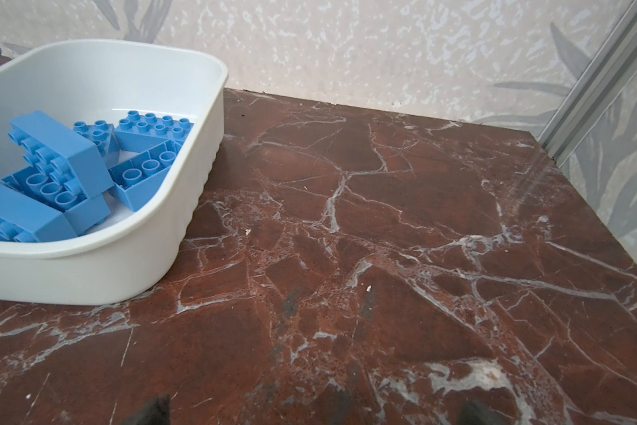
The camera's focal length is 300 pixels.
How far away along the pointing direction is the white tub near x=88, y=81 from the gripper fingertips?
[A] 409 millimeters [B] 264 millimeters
[B]
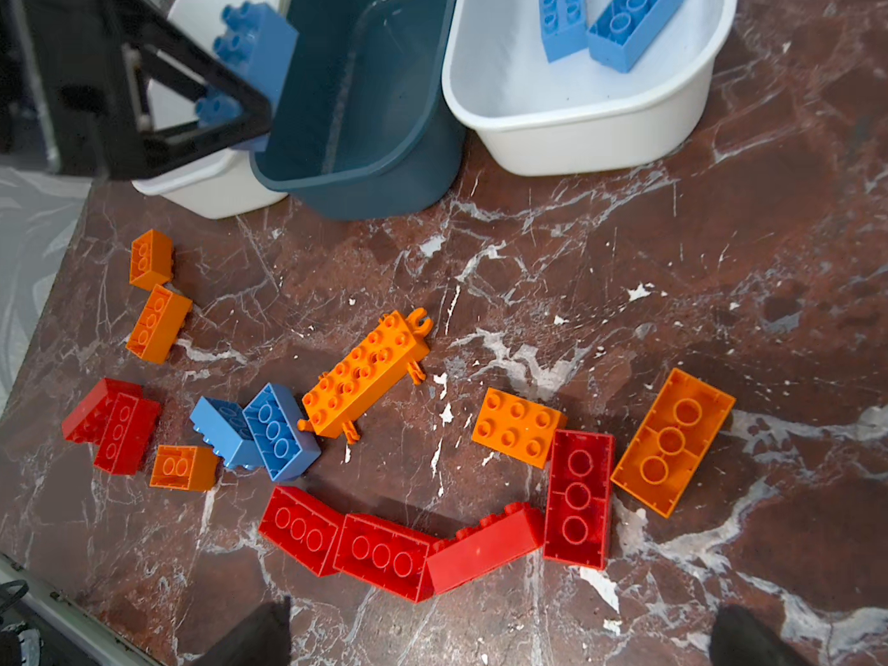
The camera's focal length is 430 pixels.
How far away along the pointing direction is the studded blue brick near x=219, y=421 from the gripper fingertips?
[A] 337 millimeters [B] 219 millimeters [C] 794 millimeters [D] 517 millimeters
[B]
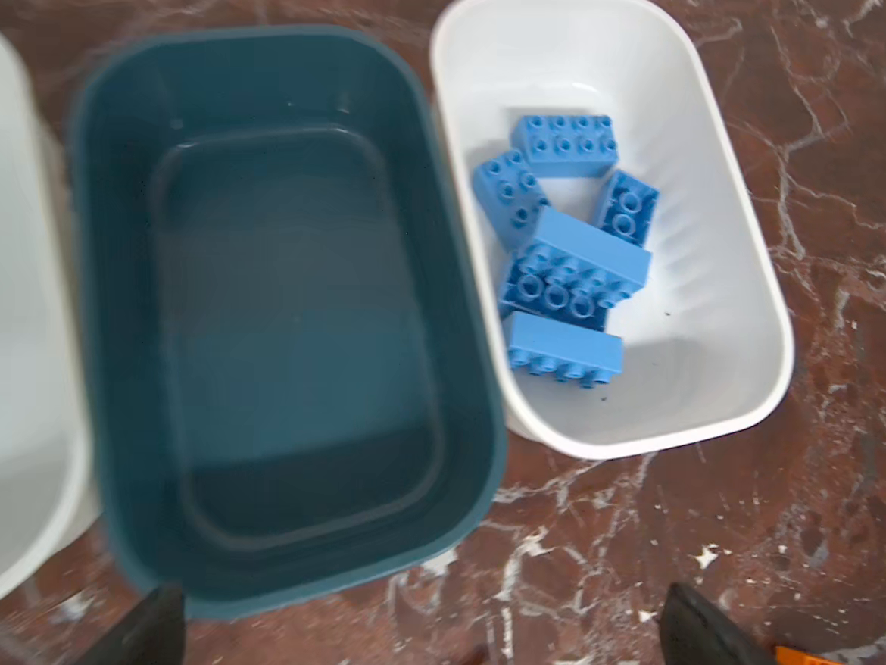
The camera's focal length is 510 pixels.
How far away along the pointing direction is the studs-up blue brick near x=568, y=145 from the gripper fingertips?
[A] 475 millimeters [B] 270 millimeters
[B]
